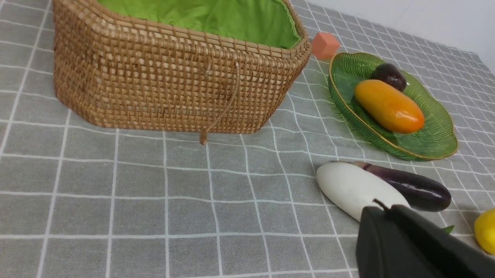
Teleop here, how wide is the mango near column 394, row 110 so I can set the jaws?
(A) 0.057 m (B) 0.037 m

(A)

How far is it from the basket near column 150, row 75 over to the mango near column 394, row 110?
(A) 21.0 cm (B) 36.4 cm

(B)

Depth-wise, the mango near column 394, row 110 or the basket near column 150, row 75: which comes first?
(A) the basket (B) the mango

(A)

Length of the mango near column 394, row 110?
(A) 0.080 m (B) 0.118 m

(B)

